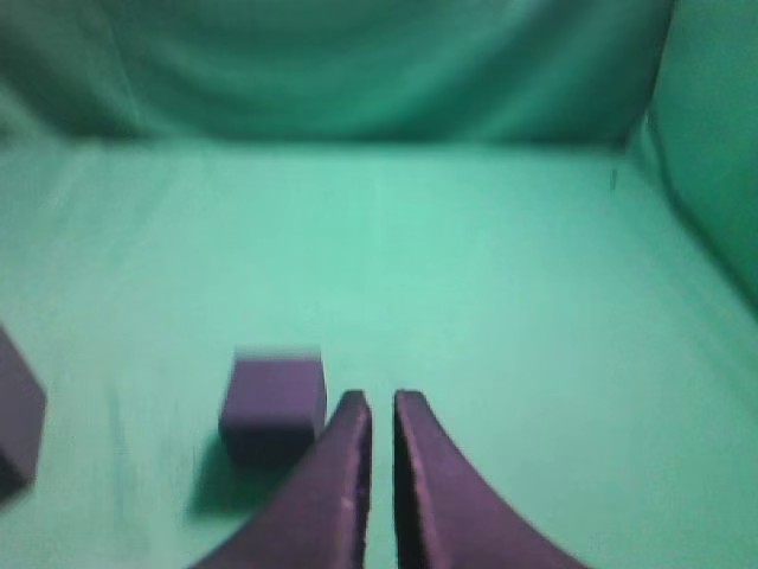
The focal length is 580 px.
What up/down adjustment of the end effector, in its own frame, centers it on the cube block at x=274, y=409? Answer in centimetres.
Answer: 14.2 centimetres down
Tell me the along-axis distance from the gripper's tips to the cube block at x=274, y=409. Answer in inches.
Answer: Roughly 6.8 inches
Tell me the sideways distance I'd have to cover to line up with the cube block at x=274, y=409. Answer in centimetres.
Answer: 5.6 centimetres left
